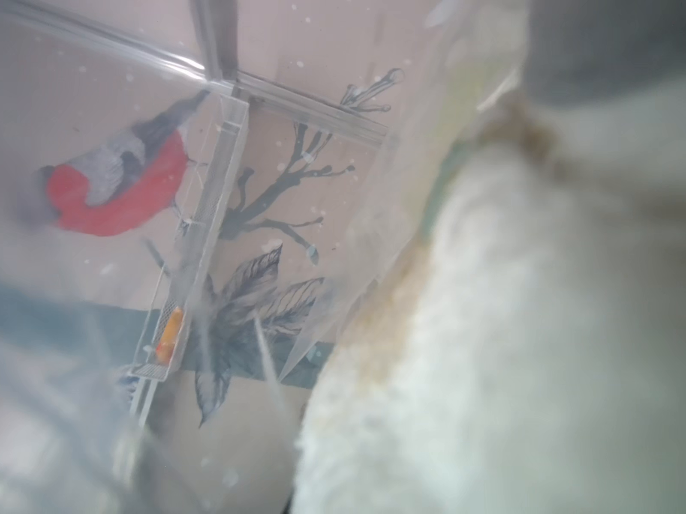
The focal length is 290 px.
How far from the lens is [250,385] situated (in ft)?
1.75

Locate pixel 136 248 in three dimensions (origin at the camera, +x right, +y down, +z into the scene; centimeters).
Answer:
(-38.4, -1.5, 52.2)

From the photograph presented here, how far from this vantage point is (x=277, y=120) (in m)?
0.65

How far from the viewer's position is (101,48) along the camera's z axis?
1.813ft

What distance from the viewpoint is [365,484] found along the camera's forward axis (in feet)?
0.21

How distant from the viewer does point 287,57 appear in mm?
568

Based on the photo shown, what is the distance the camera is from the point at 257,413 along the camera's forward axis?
528 millimetres

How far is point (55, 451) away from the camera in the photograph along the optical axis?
1.441 feet

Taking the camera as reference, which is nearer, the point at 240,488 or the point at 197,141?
the point at 240,488

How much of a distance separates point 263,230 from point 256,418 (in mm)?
334

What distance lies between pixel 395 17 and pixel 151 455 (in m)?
0.79

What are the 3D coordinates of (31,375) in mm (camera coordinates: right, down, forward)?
(-499, 177, 447)

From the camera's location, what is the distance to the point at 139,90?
0.57m

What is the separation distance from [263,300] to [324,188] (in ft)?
0.87

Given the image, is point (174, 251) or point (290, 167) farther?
point (290, 167)

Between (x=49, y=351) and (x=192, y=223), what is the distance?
29.7 cm
